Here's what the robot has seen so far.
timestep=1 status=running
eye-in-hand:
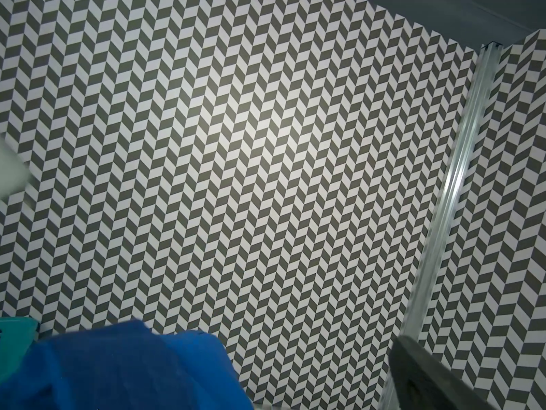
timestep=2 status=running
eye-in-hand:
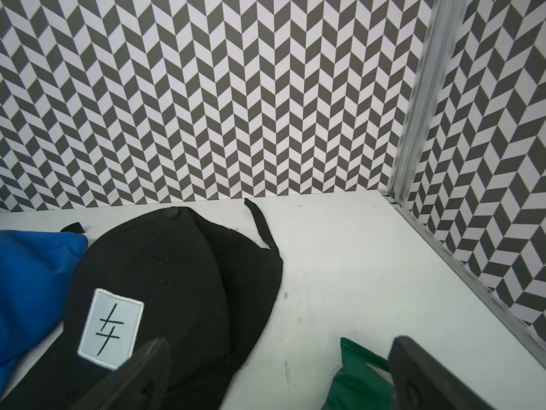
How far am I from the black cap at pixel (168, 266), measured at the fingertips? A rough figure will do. Around 6 inches, I'd say.
